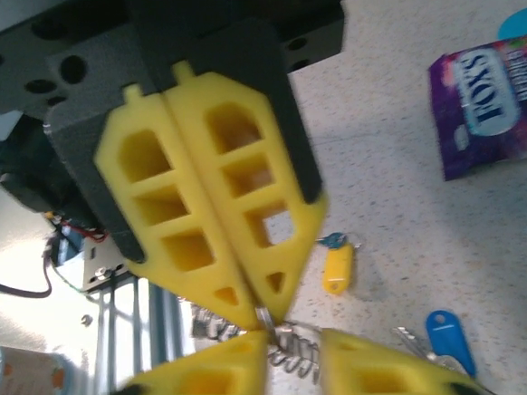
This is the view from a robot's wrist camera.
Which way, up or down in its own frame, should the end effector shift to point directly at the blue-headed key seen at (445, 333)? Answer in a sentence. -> In the end effector's frame, pointing straight at the blue-headed key seen at (445, 333) requires the gripper to move down.
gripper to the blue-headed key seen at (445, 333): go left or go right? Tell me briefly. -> The blue-headed key seen at (445, 333)? right.
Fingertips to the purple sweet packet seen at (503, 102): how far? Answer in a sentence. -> I'd put it at 280mm.
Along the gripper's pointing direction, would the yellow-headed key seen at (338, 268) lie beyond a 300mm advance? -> no
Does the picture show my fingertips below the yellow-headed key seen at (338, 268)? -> Yes.
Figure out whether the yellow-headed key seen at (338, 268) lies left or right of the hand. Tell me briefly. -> Right!
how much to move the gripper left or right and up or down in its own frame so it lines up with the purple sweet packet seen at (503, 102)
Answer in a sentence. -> You'd move 169mm right and 29mm up.
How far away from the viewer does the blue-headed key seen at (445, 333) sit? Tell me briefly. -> Estimated at 236mm.
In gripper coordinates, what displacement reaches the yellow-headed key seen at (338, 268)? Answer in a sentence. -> Move the gripper 38mm right, 92mm down and 168mm forward.
